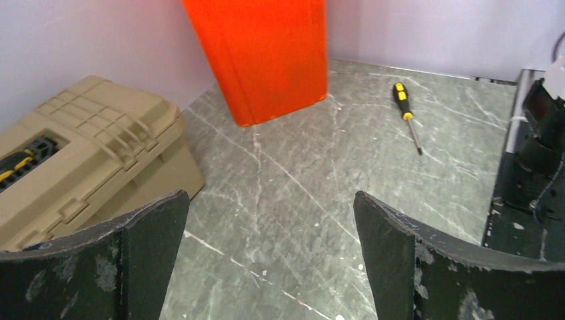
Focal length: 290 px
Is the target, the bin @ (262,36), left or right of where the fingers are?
left

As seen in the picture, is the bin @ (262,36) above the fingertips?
yes

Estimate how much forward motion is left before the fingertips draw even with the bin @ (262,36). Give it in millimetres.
428

